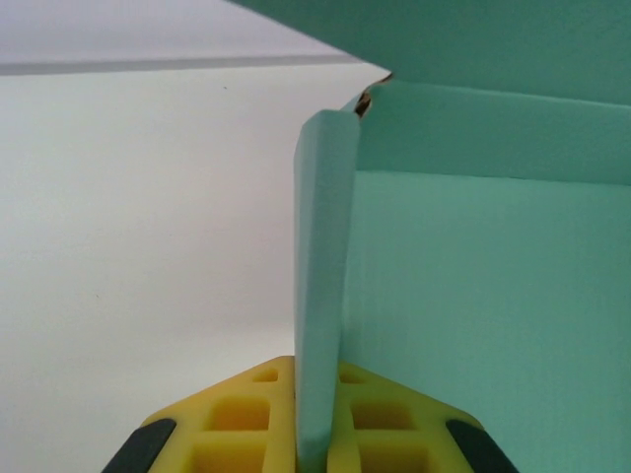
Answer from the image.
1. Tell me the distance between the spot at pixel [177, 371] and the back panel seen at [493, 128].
0.237 m
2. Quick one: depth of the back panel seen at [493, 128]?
0.131 m
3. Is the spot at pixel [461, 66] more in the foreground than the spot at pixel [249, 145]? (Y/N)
Y
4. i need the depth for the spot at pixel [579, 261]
0.142 m
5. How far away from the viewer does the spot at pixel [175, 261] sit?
0.299 m
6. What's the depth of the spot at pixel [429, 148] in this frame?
0.138 m
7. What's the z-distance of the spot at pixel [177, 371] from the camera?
0.259 m
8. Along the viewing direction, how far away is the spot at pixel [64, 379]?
0.250 m
